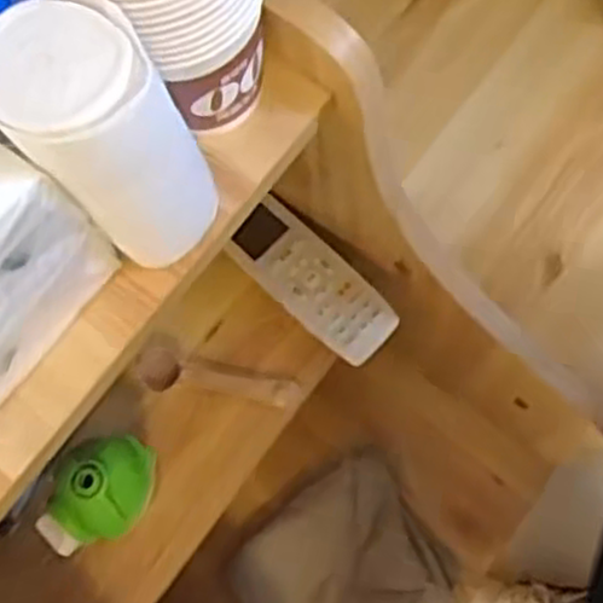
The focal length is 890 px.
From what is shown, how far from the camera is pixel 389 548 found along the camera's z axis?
30.99 inches

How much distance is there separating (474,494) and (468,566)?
6.0 cm

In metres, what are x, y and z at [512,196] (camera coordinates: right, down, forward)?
(0.175, -0.087, 0.726)

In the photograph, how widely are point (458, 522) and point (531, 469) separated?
0.081 meters

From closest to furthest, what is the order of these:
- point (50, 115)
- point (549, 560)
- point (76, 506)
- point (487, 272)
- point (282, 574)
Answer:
1. point (50, 115)
2. point (76, 506)
3. point (487, 272)
4. point (282, 574)
5. point (549, 560)

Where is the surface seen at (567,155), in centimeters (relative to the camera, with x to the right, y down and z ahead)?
(22.5, -12.3, 73.6)

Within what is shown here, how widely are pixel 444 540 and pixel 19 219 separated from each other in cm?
62.7

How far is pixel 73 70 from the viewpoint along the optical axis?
269 mm

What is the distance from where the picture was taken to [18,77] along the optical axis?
0.268 meters

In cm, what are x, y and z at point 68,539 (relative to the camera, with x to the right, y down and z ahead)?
(-13.4, 13.5, 55.1)

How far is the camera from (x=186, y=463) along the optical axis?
24.08 inches

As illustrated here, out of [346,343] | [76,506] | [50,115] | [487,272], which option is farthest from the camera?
[487,272]

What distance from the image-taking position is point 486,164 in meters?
0.728

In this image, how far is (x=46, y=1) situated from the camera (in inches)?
10.73

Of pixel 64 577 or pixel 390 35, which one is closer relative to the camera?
pixel 64 577

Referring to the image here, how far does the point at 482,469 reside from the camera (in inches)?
32.90

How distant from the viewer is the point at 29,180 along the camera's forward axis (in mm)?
290

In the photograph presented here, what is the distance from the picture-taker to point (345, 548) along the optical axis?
777 mm

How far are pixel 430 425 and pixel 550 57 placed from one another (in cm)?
35.1

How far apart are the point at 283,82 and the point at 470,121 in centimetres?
36.5

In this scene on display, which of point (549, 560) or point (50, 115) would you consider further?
point (549, 560)

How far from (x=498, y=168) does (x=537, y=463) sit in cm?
27.9
